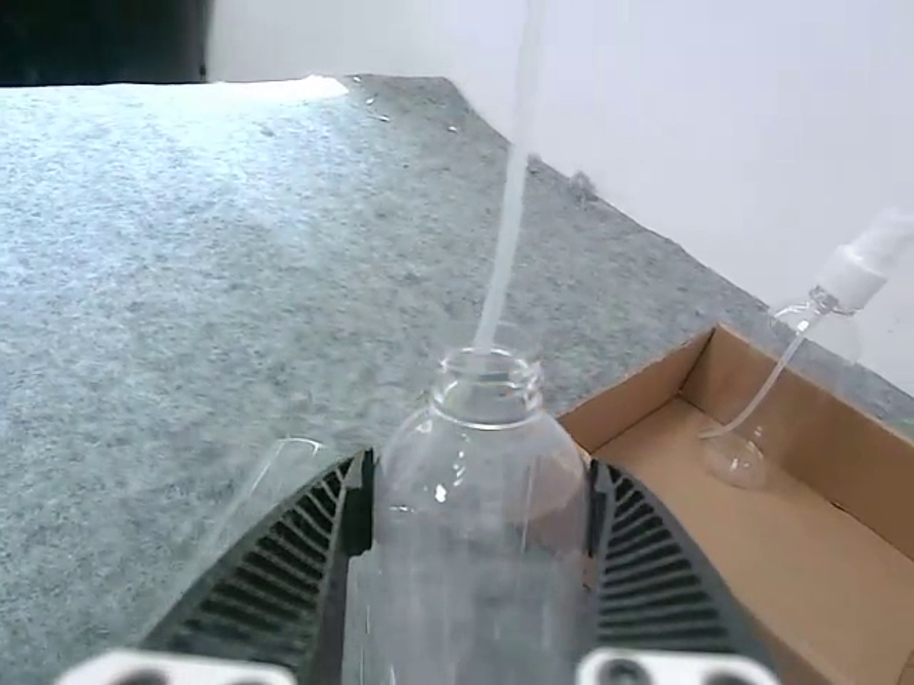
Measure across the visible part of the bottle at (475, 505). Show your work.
Actual size ≈ 4.0 cm
Endpoints: (374, 501), (585, 510)
Apparent size = sqrt((585 - 374)^2 + (510 - 501)^2) = 211 px
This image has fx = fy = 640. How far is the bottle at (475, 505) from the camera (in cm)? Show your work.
Depth = focal length * actual size / apparent size = 640 * 4.0 / 211 = 12.1 cm
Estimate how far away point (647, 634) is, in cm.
8.4
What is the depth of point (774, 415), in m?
0.324
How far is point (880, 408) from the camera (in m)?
0.410
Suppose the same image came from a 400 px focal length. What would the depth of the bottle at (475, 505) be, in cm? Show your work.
Depth = focal length * actual size / apparent size = 400 * 4.0 / 211 = 7.6 cm
